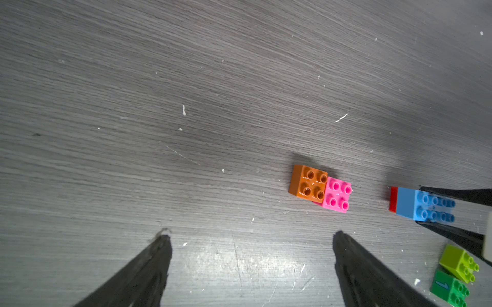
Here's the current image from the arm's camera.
If this photo were flipped horizontally, left to right, would the long blue studded brick at (419, 206) be on the right or left side of the orange brick at (308, 180)?
Left.
If the long blue studded brick at (419, 206) stays put and the orange brick at (308, 180) is nudged so they touch, which way is the orange brick at (308, 180) nudged, right or left, as the camera sees it?
Right.
